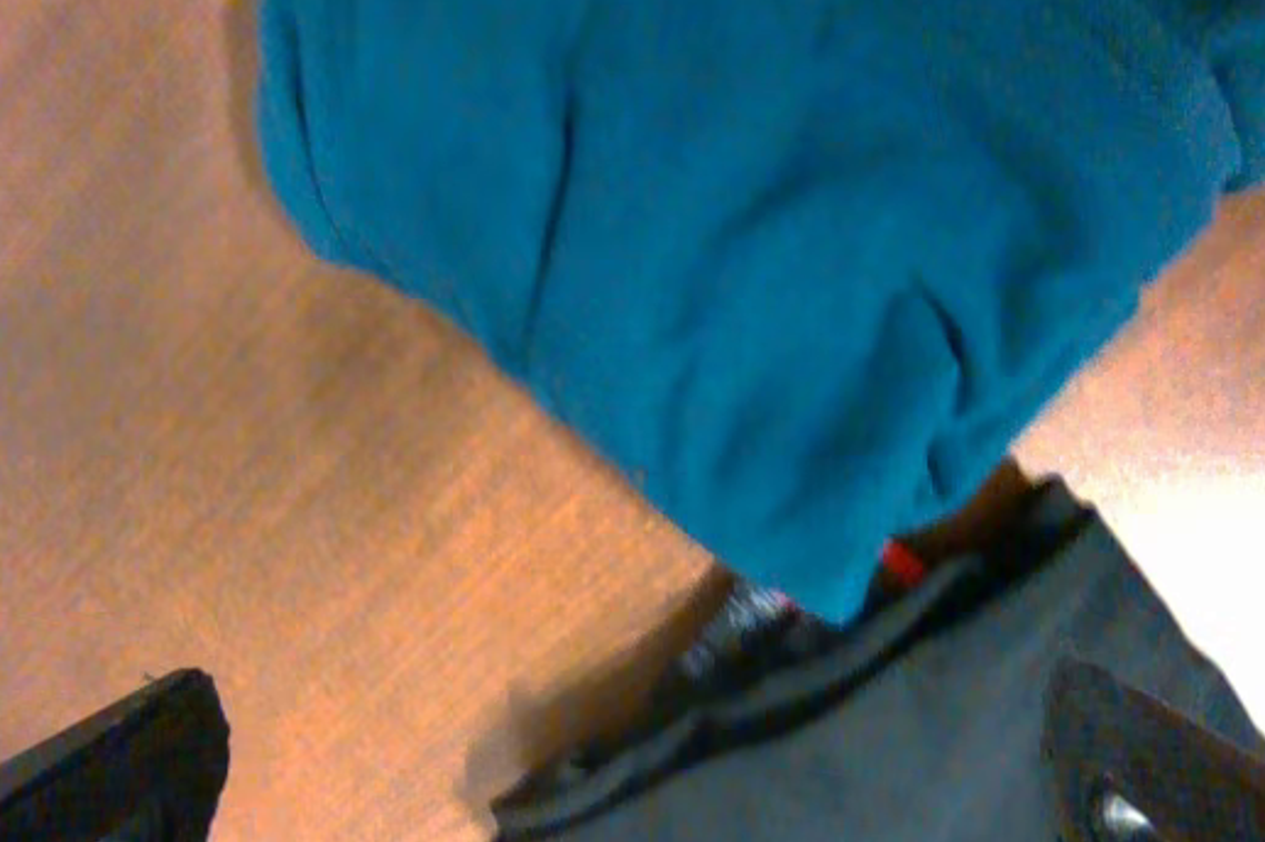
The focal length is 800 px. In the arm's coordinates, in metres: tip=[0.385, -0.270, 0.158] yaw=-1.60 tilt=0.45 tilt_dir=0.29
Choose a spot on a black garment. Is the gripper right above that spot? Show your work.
Black garment: pixel (850, 755)
Going straight down, the gripper lands at: (682, 529)
Error right in the image ≈ 0.049 m
Error up in the image ≈ -0.059 m
Image right, in the arm's axes = (cos(yaw), sin(yaw)) = (cos(-1.60), sin(-1.60)) = (-0.029, -1.000)
Image up, in the arm's axes = (-sin(yaw), cos(yaw)) = (1.000, -0.029)
Move = error right × image right + error up × image up = 0.049 × (-0.029, -1.000) + (-0.059) × (1.000, -0.029) = (-0.060, -0.047) m
Goal = tip + move = (0.385, -0.270) + (-0.060, -0.047) = (0.325, -0.317) m
Length of the move = √((-0.060)² + (-0.047)²) = 0.076 m
Lined up (within 0.02 m)? 0.076 ≥ 0.02, so no
